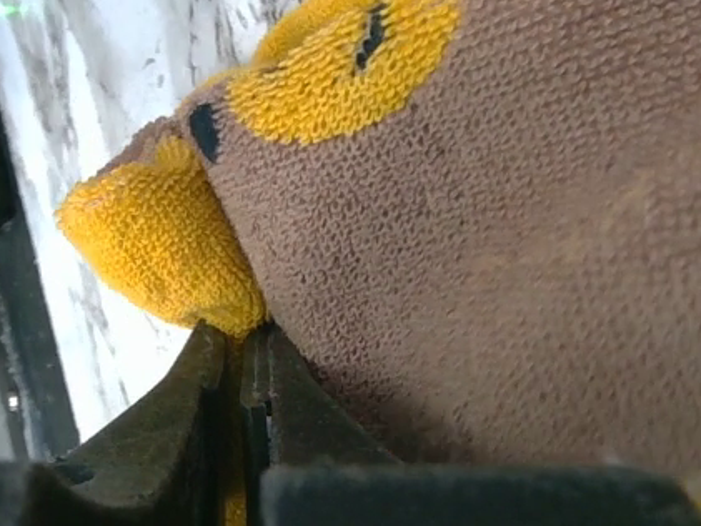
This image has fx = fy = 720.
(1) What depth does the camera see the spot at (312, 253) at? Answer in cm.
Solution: 11 cm
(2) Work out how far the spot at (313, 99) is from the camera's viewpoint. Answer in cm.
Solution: 10 cm
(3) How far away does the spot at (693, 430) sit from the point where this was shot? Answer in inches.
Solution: 3 in
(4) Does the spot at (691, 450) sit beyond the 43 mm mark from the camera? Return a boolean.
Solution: true
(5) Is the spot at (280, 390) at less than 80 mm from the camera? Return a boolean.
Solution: false
